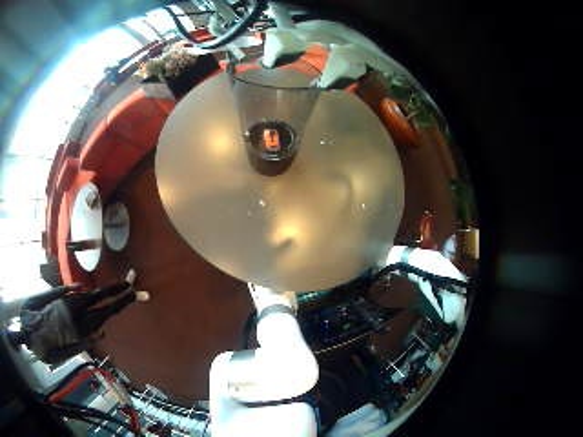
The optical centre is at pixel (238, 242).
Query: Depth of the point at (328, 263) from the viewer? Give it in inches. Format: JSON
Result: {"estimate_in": 12.7}
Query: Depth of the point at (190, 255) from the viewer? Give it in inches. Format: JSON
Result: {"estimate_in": 48.5}
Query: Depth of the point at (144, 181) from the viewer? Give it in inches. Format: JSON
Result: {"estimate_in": 49.6}
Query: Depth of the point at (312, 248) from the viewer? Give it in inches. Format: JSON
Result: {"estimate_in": 12.9}
